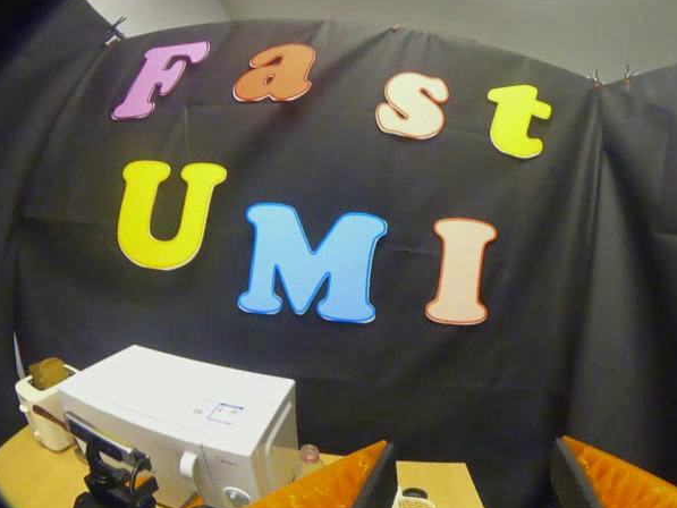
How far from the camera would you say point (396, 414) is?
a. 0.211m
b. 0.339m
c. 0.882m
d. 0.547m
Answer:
c.
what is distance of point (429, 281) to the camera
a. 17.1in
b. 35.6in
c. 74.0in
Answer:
b.
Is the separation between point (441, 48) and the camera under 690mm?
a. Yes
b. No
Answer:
b.
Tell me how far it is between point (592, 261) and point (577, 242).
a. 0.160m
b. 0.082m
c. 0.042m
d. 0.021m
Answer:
b.
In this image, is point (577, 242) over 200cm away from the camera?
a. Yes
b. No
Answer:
b.
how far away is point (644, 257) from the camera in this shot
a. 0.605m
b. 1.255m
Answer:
a.
